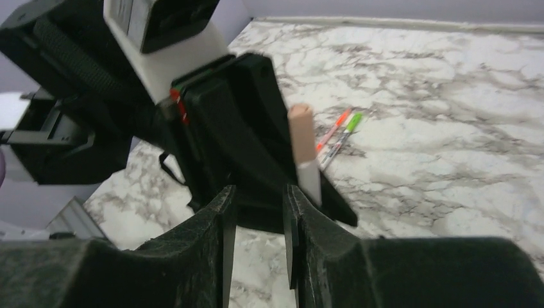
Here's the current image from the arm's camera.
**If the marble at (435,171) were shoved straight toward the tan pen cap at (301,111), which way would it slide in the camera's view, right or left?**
left

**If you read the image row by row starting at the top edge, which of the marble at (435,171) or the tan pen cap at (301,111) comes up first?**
the tan pen cap

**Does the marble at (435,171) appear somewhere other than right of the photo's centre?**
no

